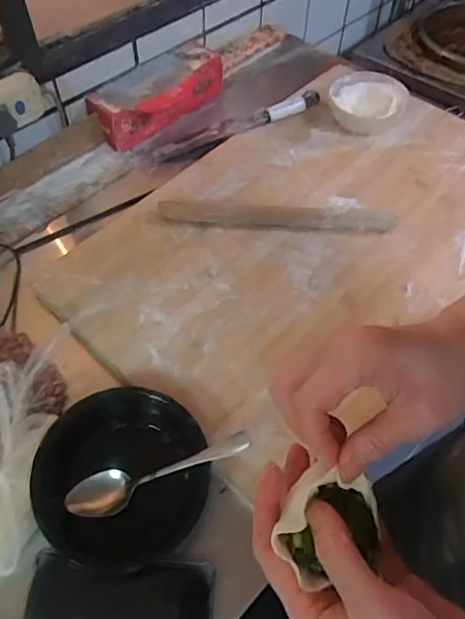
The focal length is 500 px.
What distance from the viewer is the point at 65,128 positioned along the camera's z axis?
719 millimetres

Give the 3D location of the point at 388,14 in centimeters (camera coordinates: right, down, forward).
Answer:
(37.2, -70.6, 119.0)

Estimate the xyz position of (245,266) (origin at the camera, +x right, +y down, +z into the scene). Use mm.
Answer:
(17, -56, 649)

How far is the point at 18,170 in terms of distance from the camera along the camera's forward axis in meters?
0.71

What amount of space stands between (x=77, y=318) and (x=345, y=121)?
49.2cm

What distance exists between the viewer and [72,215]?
73.0 cm

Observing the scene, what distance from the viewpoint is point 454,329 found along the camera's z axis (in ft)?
0.96

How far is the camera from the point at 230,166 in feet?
2.46

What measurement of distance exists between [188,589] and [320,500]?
0.27 m

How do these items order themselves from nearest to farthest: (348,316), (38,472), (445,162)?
(38,472) → (348,316) → (445,162)

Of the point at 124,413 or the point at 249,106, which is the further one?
the point at 249,106

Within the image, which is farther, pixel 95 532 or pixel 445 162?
pixel 445 162

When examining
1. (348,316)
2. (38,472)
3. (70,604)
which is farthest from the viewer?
(348,316)

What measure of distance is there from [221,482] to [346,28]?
3.441 feet

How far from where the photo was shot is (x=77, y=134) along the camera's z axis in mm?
733

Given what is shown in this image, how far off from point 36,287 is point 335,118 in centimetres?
51.2

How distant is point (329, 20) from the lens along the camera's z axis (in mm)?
1078

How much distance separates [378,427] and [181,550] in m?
0.32

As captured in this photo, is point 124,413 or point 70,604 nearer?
point 70,604

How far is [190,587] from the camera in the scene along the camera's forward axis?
1.547 feet

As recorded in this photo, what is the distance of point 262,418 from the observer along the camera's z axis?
0.55 meters

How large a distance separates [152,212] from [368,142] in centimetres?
35.2

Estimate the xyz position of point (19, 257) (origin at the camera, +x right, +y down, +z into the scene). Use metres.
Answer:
(-0.293, -0.072, 0.672)
